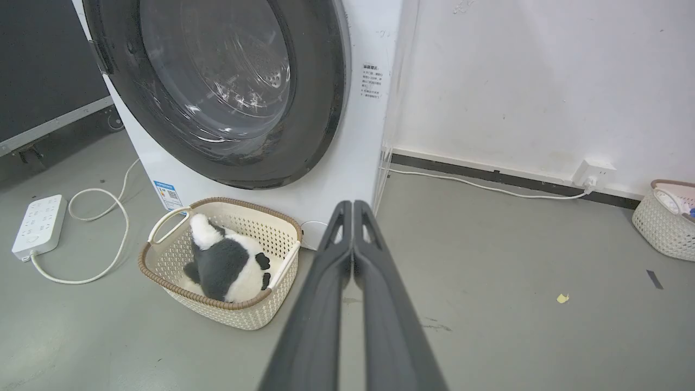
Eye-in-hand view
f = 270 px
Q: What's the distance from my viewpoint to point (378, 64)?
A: 0.380 meters
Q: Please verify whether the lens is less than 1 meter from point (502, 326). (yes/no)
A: yes
